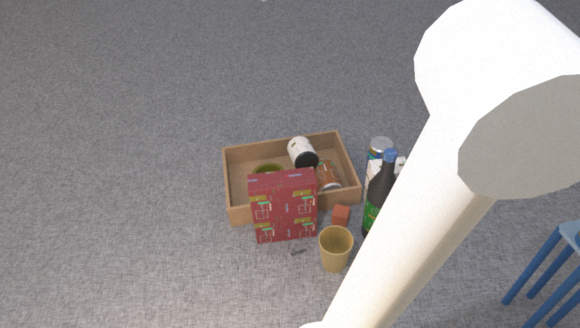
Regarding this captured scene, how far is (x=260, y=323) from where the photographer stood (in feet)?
2.924

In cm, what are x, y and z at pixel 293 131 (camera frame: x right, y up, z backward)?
(1.3, 11.6, -137.8)

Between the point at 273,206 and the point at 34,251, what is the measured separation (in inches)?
27.03

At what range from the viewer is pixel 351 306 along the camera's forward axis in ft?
1.538

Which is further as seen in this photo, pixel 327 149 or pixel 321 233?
pixel 327 149

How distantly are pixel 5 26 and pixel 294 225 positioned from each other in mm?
2145

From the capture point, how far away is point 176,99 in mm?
1551

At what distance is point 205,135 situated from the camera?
1382 mm

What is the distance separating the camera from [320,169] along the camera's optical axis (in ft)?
3.727

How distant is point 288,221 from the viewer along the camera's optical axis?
0.992 meters

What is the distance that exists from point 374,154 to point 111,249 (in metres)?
0.793

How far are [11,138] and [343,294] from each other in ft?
4.799

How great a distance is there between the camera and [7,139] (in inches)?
55.70

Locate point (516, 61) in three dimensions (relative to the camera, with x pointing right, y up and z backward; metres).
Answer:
(0.132, 0.059, -0.224)

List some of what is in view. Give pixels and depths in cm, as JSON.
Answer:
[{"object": "block", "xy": [340, 215], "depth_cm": 105.0}, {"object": "box", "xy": [284, 204], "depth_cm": 94.2}, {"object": "can", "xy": [302, 153], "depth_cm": 110.7}, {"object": "cup", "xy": [335, 244], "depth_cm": 99.0}]

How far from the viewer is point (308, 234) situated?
1044 millimetres

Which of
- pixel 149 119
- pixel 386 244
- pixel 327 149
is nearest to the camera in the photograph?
pixel 386 244
